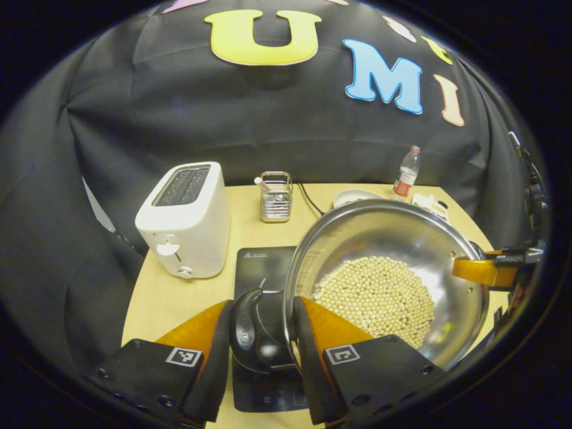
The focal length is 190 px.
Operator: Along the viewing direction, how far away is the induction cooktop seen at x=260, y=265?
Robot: 34.5cm.
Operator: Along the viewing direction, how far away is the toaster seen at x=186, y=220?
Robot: 25.7cm.
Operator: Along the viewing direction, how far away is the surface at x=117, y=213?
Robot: 54.3cm.
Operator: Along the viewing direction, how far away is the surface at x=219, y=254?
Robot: 35.4cm.
